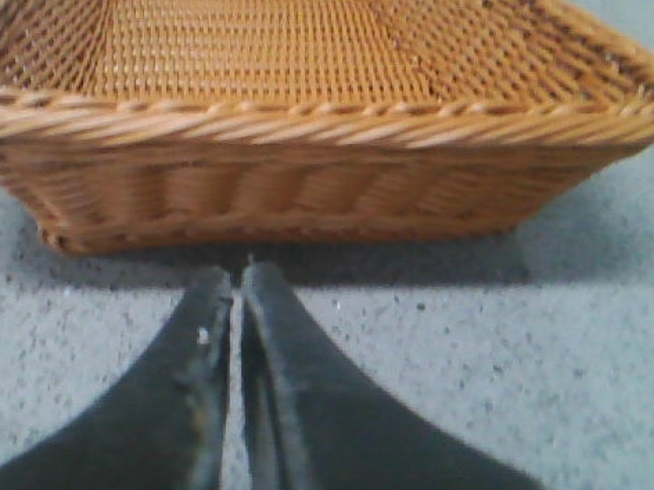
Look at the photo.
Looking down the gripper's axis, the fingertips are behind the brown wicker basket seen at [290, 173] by 9.1 centimeters.
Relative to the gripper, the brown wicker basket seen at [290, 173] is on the right.
